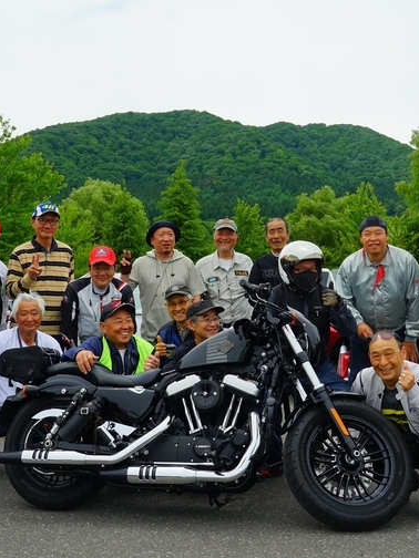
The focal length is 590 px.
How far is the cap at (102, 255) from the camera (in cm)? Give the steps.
Opposite edges: (89, 255), (115, 255)
Actual span ≈ 17.2 cm
Span in the image = 115 - 89 = 26 px
Distance from the camera = focal length * actual span / span in the image = 590 * 17.2 / 26 = 390.3 cm
